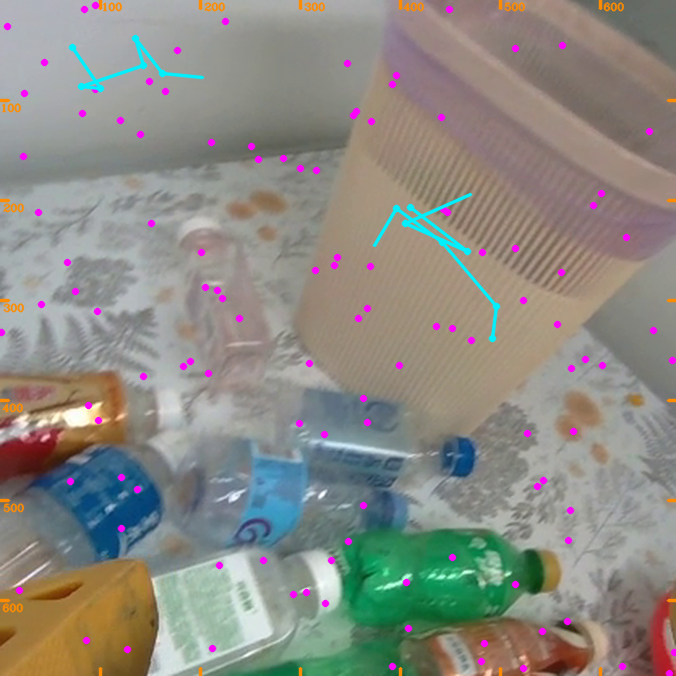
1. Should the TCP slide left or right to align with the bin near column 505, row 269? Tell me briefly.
Easy: right.
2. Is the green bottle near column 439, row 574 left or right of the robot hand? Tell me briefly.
From what I can see, right.
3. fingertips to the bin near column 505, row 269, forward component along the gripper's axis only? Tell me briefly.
Estimated 32.0 cm.
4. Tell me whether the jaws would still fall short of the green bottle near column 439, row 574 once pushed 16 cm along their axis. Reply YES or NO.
YES
